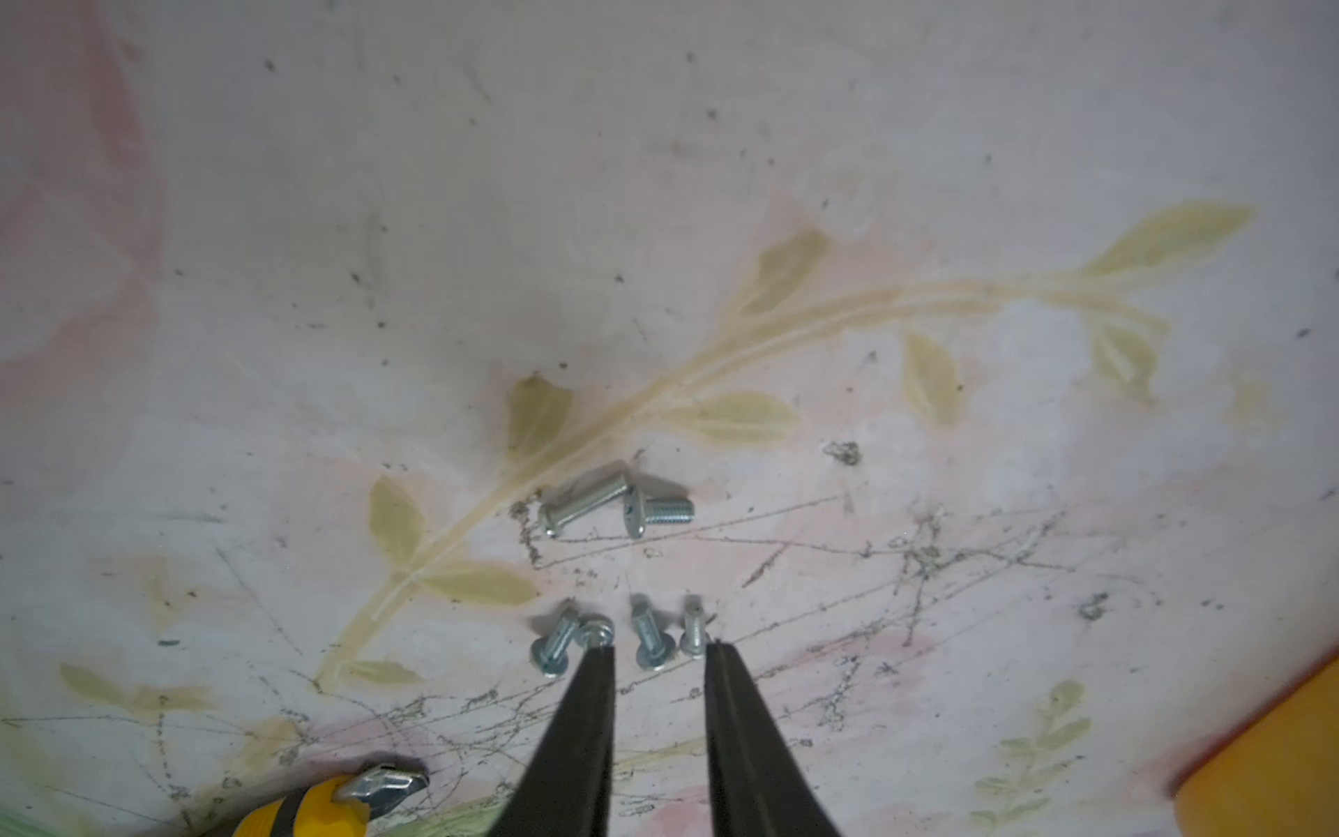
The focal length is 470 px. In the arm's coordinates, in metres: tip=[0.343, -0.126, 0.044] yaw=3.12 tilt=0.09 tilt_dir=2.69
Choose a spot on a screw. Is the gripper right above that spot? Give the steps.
Screw: pixel (611, 486)
Going straight down, the gripper lands at: (651, 552)
Offset right in the image ≈ -0.009 m
Offset up in the image ≈ 0.022 m
Image right, in the arm's axes = (cos(yaw), sin(yaw)) = (cos(3.12), sin(3.12)) = (-1.000, 0.022)
Image up, in the arm's axes = (-sin(yaw), cos(yaw)) = (-0.022, -1.000)
Move = offset right × image right + offset up × image up = -0.009 × (-1.000, 0.022) + 0.022 × (-0.022, -1.000) = (0.009, -0.022) m
Target = tip + move = (0.343, -0.126) + (0.009, -0.022) = (0.352, -0.148) m
Length of the move = √(0.009² + (-0.022)²) = 0.024 m
Lined up (within 0.02 m)? 0.024 ≥ 0.02, so no
